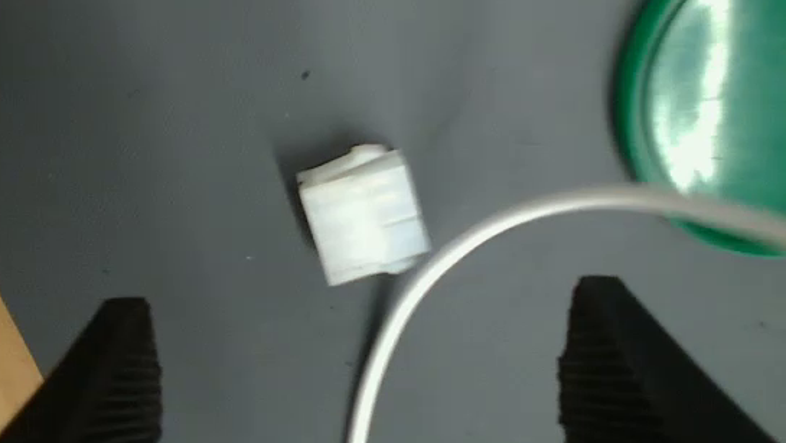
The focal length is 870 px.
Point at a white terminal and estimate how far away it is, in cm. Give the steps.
Position in the image: (361, 215)
Edge pixels: (343, 151), (378, 275)
Size in the image = √((378 - 343)² + (275 - 151)²) = 129 px
Actual size ≈ 2.9 cm
Distance from the camera = focal length × actual size / size in the image = 870 × 2.9 / 129 = 19.6 cm
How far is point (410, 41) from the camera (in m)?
0.192
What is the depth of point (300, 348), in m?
0.209
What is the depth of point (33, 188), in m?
0.192
